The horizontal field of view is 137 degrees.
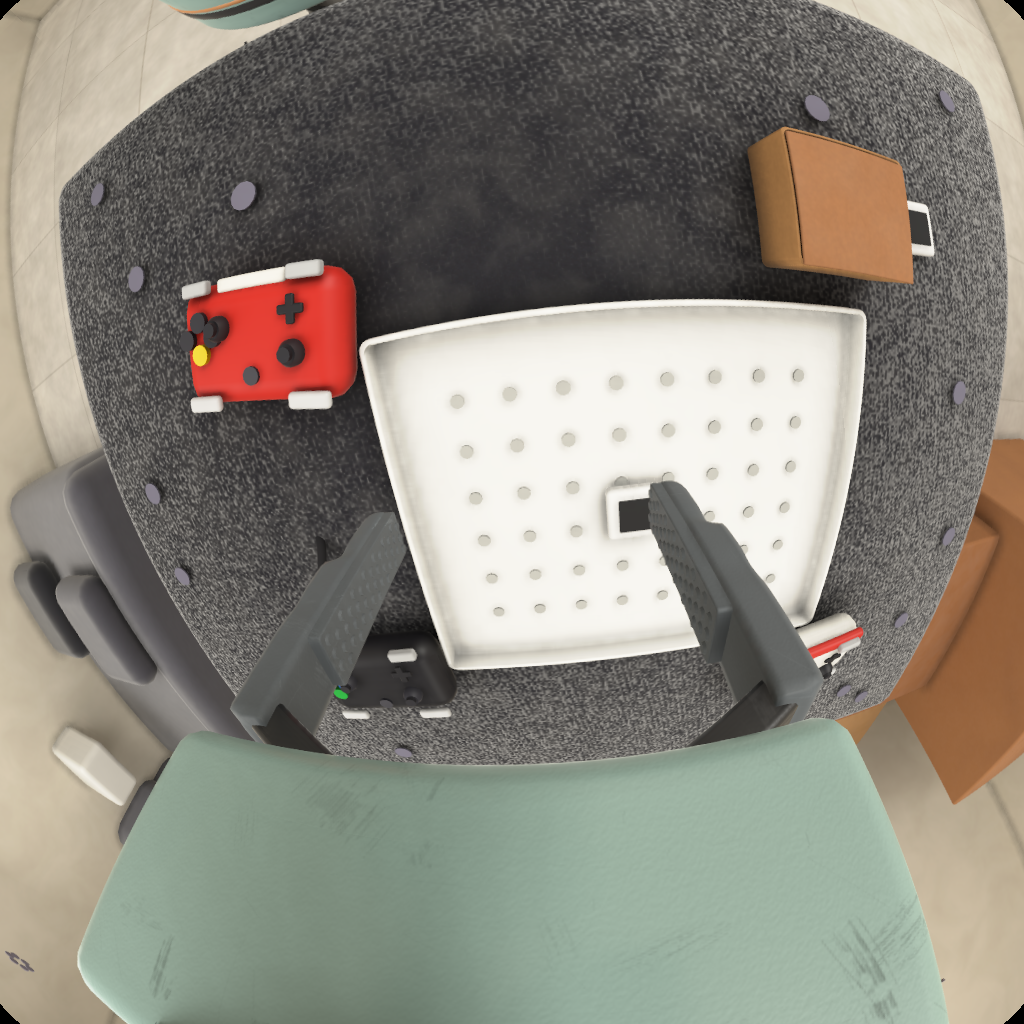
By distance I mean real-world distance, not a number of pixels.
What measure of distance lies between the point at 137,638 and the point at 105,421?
1258 millimetres

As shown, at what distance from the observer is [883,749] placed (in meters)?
1.433

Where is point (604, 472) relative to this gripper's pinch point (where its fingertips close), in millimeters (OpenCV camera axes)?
(77, -36, 227)

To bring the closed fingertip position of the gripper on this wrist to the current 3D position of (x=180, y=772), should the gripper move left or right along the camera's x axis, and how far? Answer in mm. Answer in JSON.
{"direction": "left", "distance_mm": 46}

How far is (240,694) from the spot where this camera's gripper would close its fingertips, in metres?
0.094

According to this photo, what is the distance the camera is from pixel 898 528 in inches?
14.74

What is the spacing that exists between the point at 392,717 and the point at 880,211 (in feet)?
2.592

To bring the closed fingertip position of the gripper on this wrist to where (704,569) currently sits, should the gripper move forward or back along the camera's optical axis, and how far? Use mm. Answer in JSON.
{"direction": "back", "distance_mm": 50}

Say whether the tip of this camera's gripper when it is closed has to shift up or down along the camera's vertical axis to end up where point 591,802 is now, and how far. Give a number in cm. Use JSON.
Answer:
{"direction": "down", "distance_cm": 2.5}

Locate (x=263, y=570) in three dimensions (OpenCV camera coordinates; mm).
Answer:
(-290, 68, 439)

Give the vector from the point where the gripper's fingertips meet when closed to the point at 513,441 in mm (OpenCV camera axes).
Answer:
(-2, -60, 215)

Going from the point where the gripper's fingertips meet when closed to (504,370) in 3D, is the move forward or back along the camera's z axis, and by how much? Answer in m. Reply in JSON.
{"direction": "forward", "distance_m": 0.190}

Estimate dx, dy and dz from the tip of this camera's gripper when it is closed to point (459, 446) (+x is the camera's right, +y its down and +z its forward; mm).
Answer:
(-47, -57, 222)

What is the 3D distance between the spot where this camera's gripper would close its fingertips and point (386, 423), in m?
0.240

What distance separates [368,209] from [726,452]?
36.7 centimetres

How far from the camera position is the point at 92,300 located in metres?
0.283

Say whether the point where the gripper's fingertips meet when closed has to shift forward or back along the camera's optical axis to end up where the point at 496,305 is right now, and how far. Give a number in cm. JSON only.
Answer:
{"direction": "forward", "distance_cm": 17.0}

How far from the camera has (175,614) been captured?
1.205 m

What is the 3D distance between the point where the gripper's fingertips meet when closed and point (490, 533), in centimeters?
26.2

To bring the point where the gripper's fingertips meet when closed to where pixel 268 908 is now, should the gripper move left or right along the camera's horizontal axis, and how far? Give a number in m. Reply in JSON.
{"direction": "left", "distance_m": 0.026}
